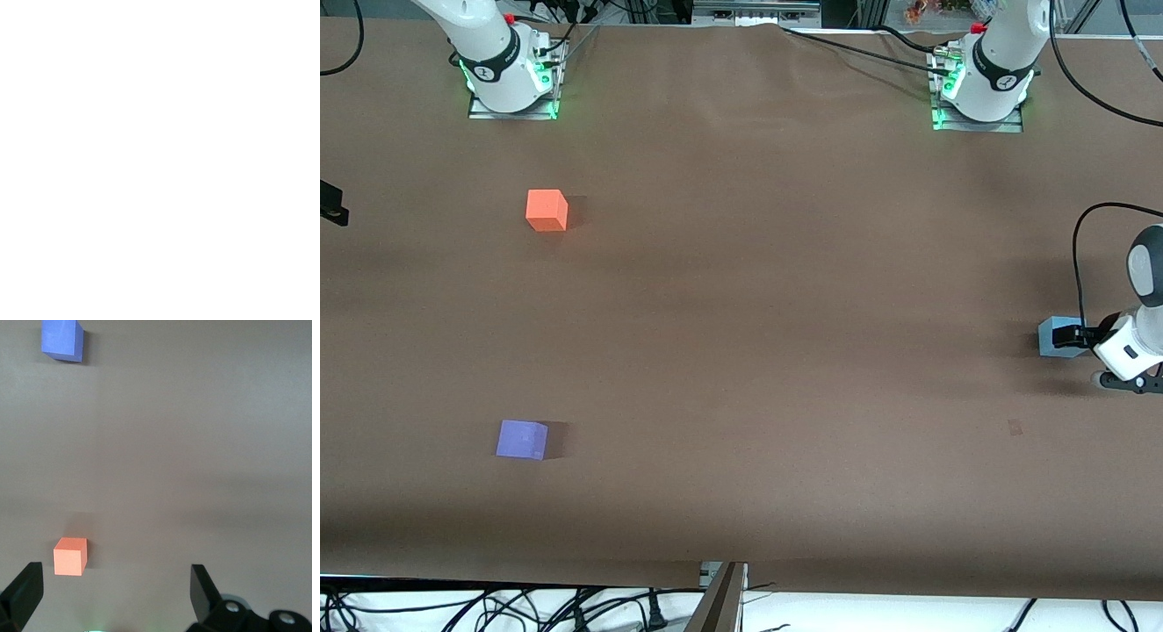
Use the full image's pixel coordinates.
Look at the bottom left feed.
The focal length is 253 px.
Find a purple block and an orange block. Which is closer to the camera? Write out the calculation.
Purple block: at (62, 338), depth ≈ 44.3 cm
Orange block: at (70, 556), depth ≈ 54.8 cm
Comparison: 44.3 < 54.8
Answer: purple block
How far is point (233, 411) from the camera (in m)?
0.526
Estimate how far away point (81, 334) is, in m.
0.477
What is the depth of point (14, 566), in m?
0.618
